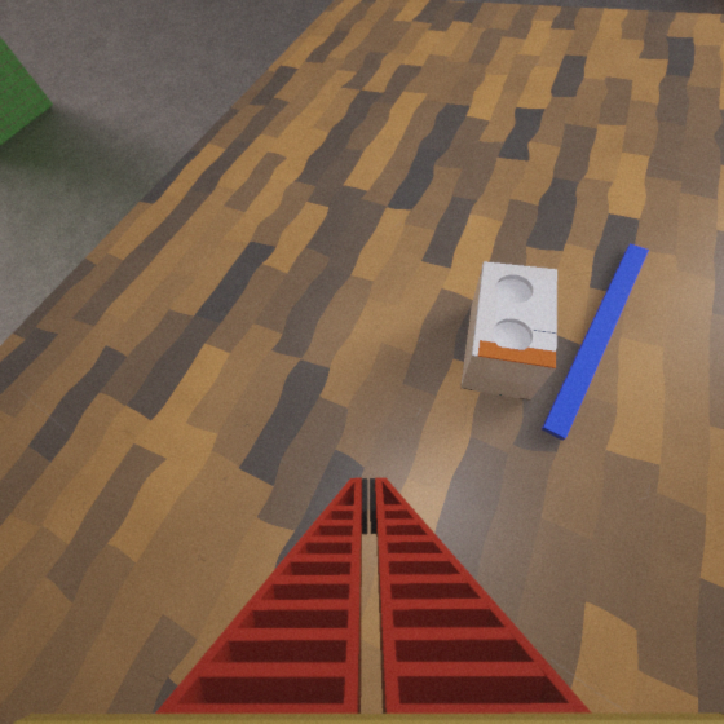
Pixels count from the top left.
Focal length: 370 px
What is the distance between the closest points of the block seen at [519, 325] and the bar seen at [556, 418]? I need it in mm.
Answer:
12 millimeters
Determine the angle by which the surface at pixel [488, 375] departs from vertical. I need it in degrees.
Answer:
0 deg
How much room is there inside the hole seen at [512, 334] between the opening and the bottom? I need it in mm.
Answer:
4 millimeters
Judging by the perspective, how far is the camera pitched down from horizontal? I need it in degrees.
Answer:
62 deg
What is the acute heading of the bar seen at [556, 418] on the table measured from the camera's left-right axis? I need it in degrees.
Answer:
56 deg
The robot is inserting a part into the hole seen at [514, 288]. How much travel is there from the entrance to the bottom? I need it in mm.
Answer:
4 millimeters
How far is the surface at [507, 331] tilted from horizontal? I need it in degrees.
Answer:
0 deg
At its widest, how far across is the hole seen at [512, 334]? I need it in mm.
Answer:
21 millimeters
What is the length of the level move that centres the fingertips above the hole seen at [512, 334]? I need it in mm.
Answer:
112 millimeters
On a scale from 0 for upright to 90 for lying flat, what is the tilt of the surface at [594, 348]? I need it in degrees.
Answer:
90 deg
